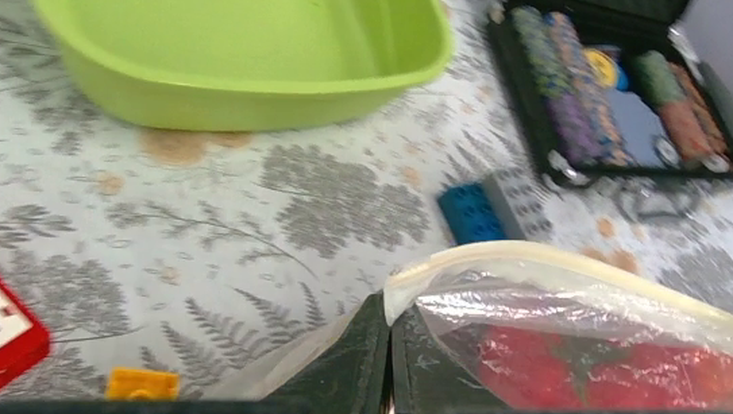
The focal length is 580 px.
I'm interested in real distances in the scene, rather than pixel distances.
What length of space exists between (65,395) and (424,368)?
26.3cm

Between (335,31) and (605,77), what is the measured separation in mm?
307

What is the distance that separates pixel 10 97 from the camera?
0.35 m

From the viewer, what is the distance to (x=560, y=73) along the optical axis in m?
0.54

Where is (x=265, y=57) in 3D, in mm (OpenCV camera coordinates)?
(-76, -114, 453)

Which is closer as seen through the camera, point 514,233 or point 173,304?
point 173,304

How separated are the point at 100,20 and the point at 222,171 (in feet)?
0.44

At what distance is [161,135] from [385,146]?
168 mm

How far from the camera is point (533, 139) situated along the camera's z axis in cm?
53.2

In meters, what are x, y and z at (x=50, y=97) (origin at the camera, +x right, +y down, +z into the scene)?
(-0.191, -0.066, 0.365)

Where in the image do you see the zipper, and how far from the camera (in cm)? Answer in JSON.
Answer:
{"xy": [579, 267], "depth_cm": 16.5}

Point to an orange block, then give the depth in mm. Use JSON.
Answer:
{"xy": [141, 383], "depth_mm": 288}

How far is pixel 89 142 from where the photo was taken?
14.24 inches

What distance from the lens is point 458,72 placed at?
0.55 m

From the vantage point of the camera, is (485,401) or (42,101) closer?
(485,401)

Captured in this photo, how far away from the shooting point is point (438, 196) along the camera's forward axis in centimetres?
45.7

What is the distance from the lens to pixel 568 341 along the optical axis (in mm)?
173

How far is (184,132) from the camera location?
1.287 ft
